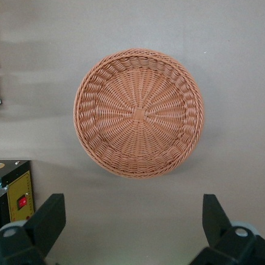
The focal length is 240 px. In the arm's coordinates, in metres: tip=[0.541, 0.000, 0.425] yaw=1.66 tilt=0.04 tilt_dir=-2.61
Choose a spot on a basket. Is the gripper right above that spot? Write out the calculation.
Basket: at (138, 112)
Spot straight below the gripper: (149, 121)
Gap right in the picture ~ -0.027 m
Gap up in the picture ~ 0.023 m
Picture right, in the arm's axes = (cos(yaw), sin(yaw)) = (cos(1.66), sin(1.66)) = (-0.089, 0.996)
Picture up, in the arm's axes = (-sin(yaw), cos(yaw)) = (-0.996, -0.089)
Move = gap right * picture right + gap up * picture up = -0.027 * (-0.089, 0.996) + 0.023 * (-0.996, -0.089) = (-0.021, -0.029) m
Target = tip + move = (0.541, 0.000) + (-0.021, -0.029) = (0.520, -0.029) m
Distance to move = sqrt((-0.021)**2 + (-0.029)**2) = 0.036 m
Lined up (within 0.02 m)? 0.036 >= 0.02, so no
